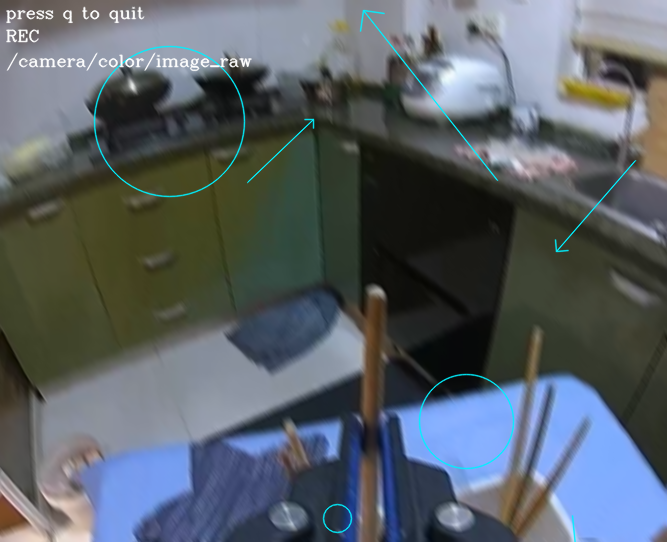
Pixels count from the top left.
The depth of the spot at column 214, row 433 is 133 cm.
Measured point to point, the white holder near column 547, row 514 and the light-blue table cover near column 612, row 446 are 27 cm apart.
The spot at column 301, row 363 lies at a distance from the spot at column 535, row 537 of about 142 cm.
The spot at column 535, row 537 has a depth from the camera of 22 cm.
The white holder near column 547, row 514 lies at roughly 21 cm from the camera.
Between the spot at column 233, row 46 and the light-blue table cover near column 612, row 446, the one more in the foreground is the light-blue table cover near column 612, row 446.
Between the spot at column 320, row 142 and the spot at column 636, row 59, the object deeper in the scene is the spot at column 320, row 142.
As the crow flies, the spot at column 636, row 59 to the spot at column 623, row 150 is 36 cm.
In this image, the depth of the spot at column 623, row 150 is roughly 97 cm.
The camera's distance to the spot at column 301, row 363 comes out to 161 cm.
